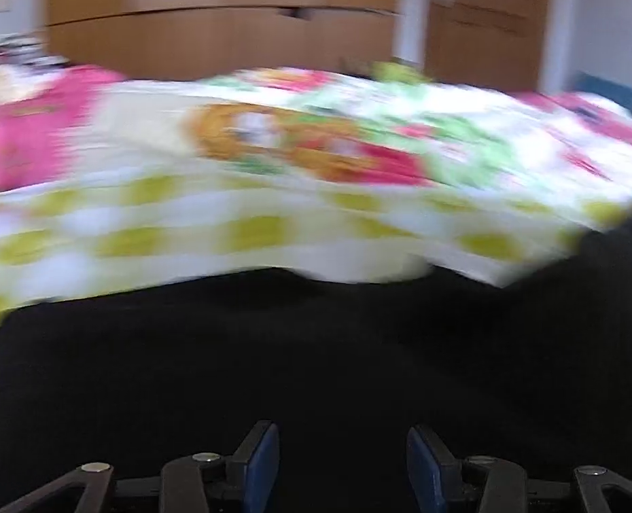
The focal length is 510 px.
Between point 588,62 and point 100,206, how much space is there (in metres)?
3.022

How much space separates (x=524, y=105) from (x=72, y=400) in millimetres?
1128

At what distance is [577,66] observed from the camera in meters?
2.688

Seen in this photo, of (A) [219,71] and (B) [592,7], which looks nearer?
(A) [219,71]

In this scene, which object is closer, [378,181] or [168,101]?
[378,181]

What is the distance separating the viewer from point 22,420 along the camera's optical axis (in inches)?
8.29

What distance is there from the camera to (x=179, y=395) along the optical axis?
23.1cm

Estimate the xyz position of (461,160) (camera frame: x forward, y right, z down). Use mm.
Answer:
(658, 194, -132)

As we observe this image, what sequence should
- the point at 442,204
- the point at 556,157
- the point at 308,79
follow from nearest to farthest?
1. the point at 442,204
2. the point at 556,157
3. the point at 308,79

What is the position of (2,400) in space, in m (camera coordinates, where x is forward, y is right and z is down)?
(0.219, -0.164, 0.069)

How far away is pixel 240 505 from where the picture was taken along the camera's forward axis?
9.4 cm

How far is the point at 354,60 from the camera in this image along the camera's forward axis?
7.268 feet

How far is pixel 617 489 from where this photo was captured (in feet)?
0.248

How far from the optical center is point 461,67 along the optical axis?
9.237 feet

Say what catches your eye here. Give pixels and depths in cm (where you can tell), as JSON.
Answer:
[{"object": "pink cloth", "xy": [24, 137], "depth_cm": 66.3}, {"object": "black pants", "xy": [338, 361]}, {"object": "floral sheet", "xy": [310, 144], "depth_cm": 69.6}]

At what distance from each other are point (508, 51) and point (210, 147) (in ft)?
8.884

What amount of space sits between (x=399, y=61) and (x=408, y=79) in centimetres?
23.3

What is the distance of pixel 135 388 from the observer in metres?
0.234
